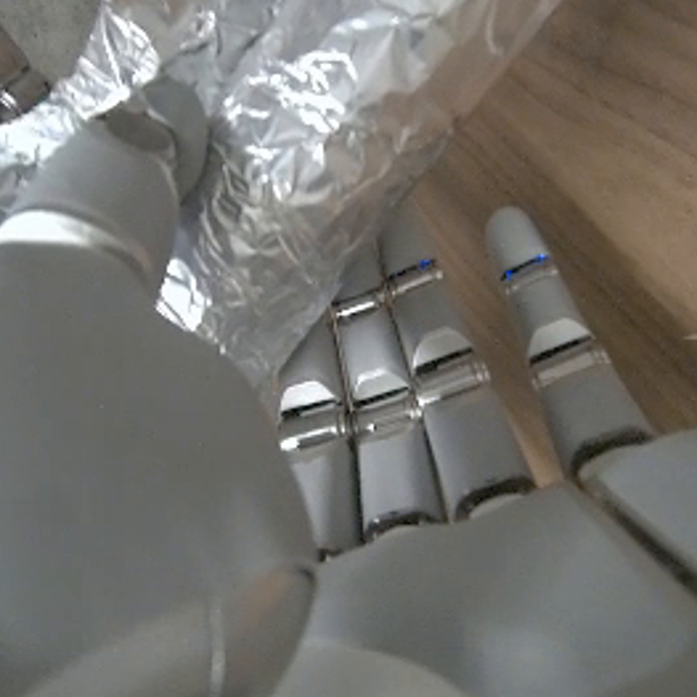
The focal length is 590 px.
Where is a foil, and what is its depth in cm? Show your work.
Location: (340, 6)
Edges: (100, 12), (379, 228)
Span in the image = sqrt((379 - 100)^2 + (228 - 12)^2) = 353 px
Actual span ≈ 6.9 cm
Depth = focal length * actual span / span in the image = 590 * 6.9 / 353 = 11.5 cm
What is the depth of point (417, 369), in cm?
12.1
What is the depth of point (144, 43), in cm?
11.7
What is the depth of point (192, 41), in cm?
11.6
